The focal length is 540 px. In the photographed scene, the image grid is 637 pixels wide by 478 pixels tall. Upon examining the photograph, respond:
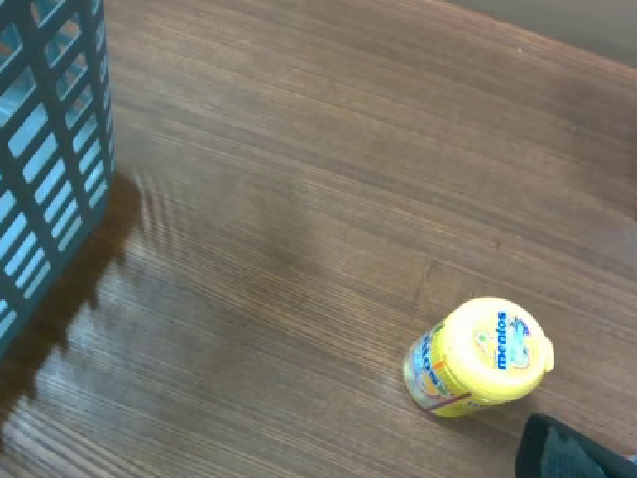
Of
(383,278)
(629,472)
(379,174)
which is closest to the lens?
(629,472)

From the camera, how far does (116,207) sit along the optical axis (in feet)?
1.31

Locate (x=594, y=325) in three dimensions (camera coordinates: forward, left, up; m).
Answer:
(0.426, -0.204, -0.065)

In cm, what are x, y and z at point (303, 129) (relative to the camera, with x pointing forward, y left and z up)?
(46.2, 1.4, 9.3)

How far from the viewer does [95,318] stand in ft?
1.18

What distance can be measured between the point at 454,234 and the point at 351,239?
0.273ft

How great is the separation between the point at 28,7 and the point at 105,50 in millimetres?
83

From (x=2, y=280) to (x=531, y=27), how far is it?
0.54m

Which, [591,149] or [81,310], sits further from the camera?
[591,149]

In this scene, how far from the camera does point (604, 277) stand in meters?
0.45

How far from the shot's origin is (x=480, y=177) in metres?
0.47

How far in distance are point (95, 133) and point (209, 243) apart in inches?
5.13

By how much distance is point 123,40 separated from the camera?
47.4 centimetres

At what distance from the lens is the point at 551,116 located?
0.51 metres

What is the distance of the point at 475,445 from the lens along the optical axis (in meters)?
0.37

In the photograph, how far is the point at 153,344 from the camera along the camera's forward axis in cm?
35.8

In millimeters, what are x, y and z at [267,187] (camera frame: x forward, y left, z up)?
(430, 42, 41)

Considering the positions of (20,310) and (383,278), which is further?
(383,278)

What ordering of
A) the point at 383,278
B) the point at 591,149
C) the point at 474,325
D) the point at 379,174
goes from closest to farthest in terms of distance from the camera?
the point at 474,325 < the point at 383,278 < the point at 379,174 < the point at 591,149

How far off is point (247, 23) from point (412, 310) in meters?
0.31

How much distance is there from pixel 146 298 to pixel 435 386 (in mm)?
202

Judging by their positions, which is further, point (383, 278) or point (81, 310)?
point (383, 278)

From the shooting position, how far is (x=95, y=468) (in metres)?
0.32
